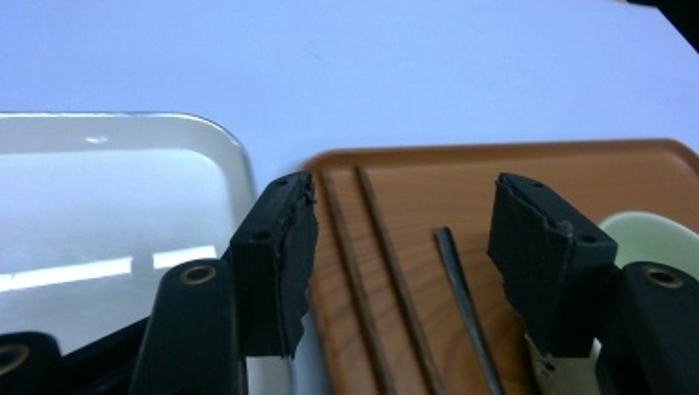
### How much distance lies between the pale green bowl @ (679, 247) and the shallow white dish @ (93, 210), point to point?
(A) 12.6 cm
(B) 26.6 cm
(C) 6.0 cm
B

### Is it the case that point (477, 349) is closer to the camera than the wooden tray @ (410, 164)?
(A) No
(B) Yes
B

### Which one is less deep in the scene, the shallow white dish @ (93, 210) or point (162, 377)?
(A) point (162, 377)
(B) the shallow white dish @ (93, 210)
A

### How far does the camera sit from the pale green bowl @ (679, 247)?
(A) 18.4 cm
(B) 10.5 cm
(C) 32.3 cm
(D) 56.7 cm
A

